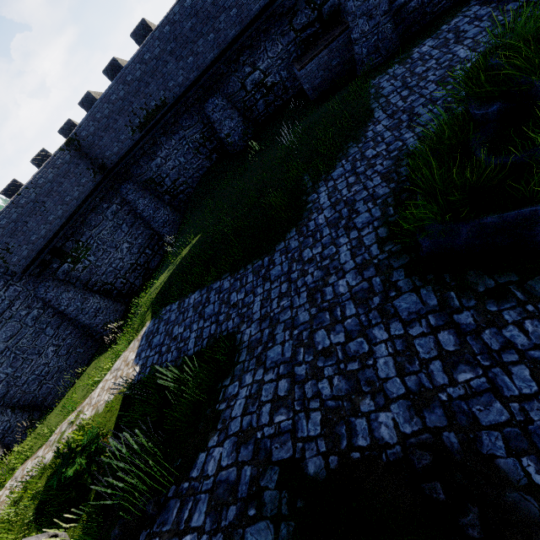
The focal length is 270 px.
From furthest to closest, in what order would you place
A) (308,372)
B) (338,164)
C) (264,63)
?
(264,63)
(338,164)
(308,372)

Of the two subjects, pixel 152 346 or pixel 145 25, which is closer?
pixel 152 346

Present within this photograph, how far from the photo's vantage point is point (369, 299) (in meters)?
5.25

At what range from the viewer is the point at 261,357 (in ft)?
19.3

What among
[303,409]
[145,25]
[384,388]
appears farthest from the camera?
[145,25]

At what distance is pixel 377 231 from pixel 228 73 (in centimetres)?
1421

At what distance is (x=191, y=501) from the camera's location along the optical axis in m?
4.09

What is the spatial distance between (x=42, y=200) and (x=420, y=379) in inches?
820

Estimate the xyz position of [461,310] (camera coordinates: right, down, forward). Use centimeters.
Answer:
(297, 63, 418)

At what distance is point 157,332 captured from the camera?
1036cm

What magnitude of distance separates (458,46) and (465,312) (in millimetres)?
9563

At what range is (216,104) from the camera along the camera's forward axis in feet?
50.5

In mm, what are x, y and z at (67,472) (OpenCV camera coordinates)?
(-5408, 5385, 7195)

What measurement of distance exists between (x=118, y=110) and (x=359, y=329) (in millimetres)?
17920

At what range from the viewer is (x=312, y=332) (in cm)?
549

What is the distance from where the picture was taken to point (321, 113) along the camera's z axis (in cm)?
1209

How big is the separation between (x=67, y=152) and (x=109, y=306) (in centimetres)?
1007

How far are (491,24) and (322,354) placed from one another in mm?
11456

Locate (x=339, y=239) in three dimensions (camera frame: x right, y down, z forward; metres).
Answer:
(1.78, -0.79, 6.90)

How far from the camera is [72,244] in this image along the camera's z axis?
1786 centimetres

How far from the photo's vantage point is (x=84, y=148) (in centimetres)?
1678

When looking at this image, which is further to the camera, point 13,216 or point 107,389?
point 13,216

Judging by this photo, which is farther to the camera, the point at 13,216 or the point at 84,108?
the point at 84,108
